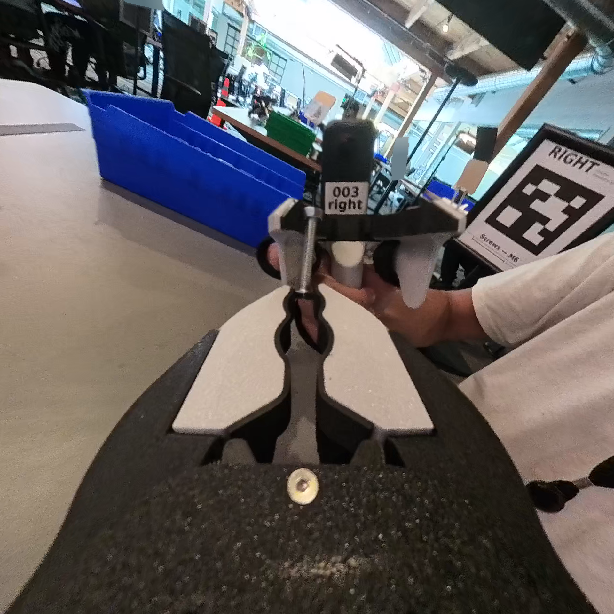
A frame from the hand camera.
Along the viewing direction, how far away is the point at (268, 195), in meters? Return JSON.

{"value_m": 0.362}

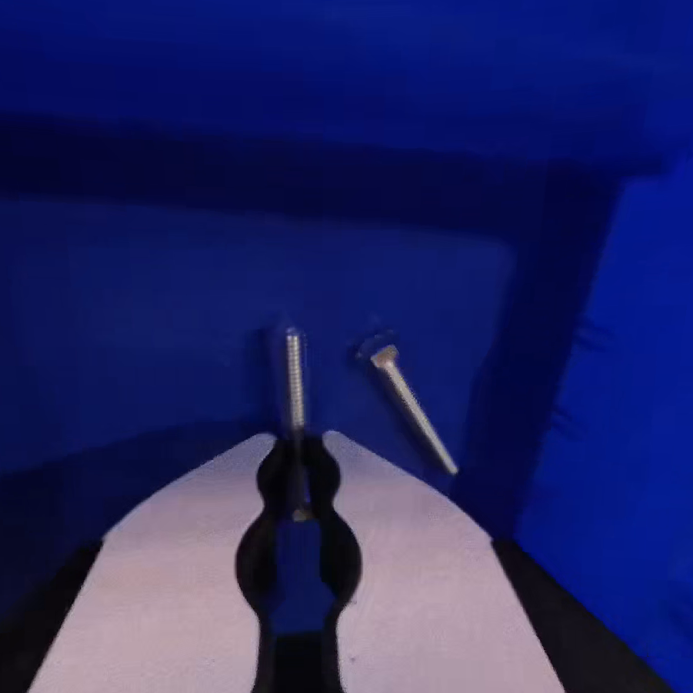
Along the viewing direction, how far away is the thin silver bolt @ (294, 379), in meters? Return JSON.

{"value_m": 0.143}

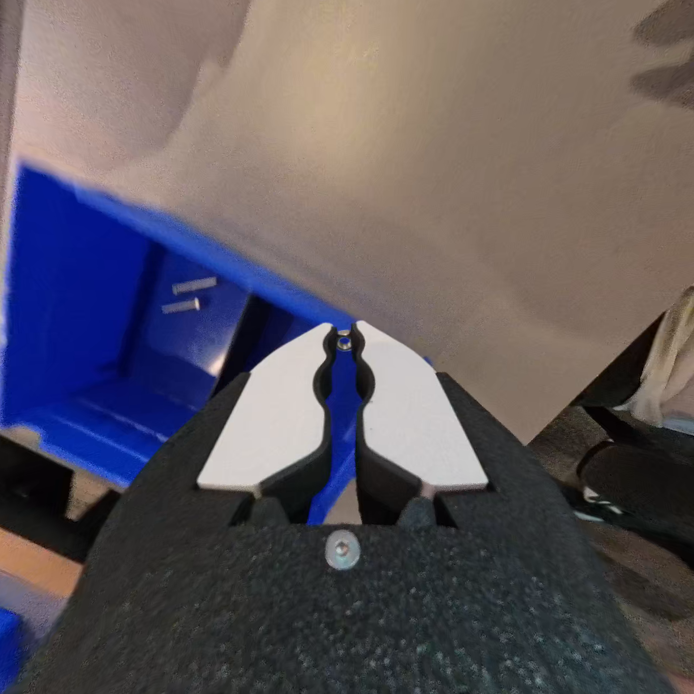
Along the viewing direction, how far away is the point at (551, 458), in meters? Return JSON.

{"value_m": 1.129}

